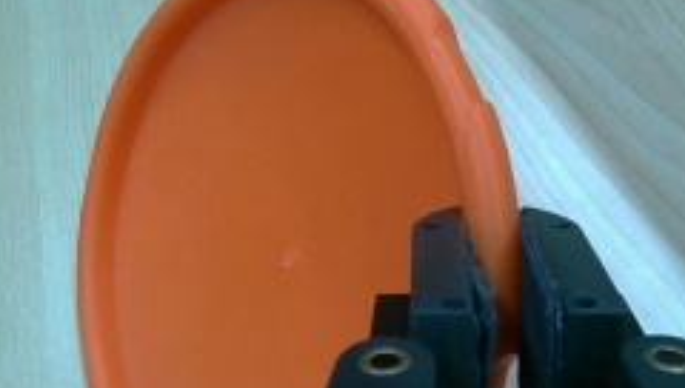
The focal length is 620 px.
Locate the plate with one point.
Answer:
(266, 203)

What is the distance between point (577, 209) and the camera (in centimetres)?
20.0

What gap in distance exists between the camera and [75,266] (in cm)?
22.4

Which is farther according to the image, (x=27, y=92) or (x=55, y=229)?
(x=27, y=92)

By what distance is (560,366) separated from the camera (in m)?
0.07

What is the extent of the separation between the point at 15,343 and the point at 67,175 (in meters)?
0.07

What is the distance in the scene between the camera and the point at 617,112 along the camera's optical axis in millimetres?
220

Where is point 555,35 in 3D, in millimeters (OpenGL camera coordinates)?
(88, 66, -248)

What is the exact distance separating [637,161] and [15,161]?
0.23 m

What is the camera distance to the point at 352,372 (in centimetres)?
6.8

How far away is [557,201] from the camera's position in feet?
0.67

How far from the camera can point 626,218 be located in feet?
0.64

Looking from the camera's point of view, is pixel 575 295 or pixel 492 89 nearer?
pixel 575 295

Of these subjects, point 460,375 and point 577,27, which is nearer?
point 460,375

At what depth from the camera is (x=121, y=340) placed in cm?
20.1

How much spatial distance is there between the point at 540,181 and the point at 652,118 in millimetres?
52

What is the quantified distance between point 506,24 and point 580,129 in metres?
0.06

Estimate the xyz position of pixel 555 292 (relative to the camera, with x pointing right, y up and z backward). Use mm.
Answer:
(27, -13, -76)
